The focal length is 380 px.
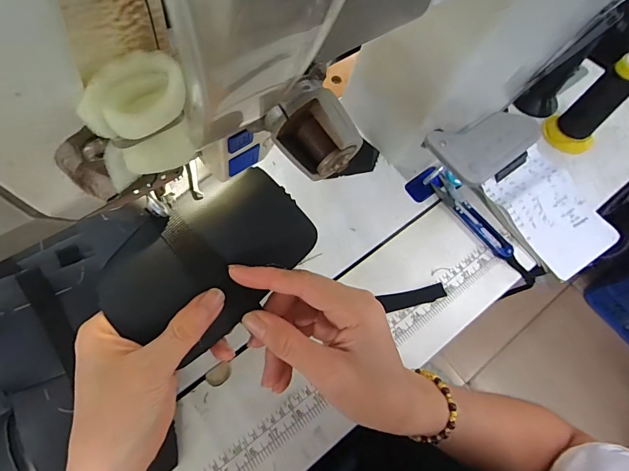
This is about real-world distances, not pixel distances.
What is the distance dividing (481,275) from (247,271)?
0.314 m

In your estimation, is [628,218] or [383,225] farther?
[628,218]

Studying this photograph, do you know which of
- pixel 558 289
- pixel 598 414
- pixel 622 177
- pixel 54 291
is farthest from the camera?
pixel 558 289

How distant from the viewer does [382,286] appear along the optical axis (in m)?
0.424

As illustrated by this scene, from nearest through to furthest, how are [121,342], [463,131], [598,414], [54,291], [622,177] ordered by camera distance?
[121,342], [54,291], [463,131], [622,177], [598,414]

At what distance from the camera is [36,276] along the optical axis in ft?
0.925

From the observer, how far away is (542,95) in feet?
1.803

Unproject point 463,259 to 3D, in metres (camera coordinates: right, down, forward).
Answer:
(0.167, 0.027, 0.447)

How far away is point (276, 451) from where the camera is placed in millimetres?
352

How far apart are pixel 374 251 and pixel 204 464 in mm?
264

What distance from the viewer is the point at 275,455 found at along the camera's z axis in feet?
1.152

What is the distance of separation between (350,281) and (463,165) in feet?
0.539

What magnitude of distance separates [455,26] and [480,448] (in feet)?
1.066

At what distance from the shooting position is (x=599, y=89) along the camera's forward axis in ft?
1.623

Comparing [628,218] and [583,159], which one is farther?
[628,218]

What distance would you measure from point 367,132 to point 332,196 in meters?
0.100

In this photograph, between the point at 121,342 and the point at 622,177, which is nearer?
the point at 121,342

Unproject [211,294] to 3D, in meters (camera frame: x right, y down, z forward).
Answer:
(-0.060, 0.034, 0.219)

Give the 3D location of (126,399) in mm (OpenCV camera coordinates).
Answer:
(-98, 85, 199)

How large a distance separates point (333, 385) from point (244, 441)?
0.189 meters

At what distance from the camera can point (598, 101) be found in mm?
505

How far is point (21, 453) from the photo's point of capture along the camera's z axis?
11.64 inches

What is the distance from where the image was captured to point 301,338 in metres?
0.218
